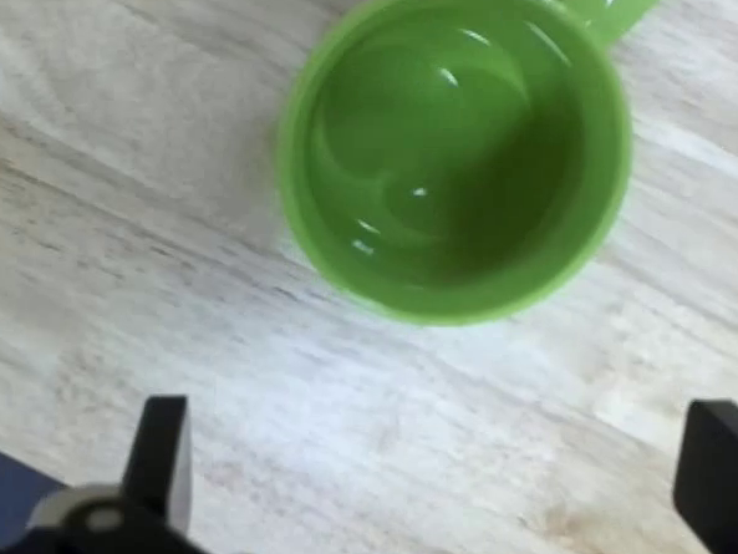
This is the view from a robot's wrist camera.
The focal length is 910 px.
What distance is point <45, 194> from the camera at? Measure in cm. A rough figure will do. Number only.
32

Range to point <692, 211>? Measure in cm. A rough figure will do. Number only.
33

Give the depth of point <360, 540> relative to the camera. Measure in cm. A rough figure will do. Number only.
36

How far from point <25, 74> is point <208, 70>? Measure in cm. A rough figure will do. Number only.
6

